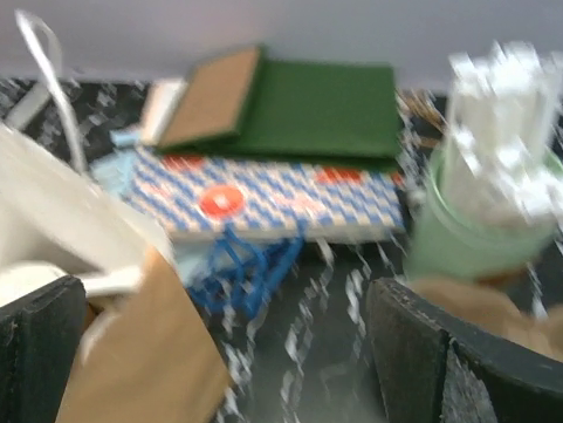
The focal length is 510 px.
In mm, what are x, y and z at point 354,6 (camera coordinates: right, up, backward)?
(84, 242, -613)

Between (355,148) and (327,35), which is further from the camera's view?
(327,35)

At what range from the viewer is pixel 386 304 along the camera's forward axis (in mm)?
131

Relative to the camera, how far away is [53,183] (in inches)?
13.09

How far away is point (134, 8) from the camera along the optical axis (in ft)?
2.155

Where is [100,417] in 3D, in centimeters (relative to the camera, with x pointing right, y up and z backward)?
(-10.3, -11.7, -27.7)

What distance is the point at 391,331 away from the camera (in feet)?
0.415

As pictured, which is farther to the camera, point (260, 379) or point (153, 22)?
point (153, 22)

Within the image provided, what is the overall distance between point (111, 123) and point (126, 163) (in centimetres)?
12.5

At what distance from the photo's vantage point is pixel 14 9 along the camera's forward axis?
0.685 meters

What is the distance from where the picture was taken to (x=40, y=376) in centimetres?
11.3

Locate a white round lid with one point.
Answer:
(19, 286)

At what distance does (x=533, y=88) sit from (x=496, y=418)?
347mm

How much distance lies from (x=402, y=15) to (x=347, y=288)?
33.0 cm

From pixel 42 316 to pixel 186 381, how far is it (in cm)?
27.5

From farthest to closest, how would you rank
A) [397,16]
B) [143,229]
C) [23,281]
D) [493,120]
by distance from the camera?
[397,16]
[23,281]
[493,120]
[143,229]

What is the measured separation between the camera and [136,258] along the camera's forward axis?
335mm

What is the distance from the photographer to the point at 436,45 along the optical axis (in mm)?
639

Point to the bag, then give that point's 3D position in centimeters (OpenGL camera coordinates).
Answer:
(138,381), at (-8.7, -10.3, -29.8)
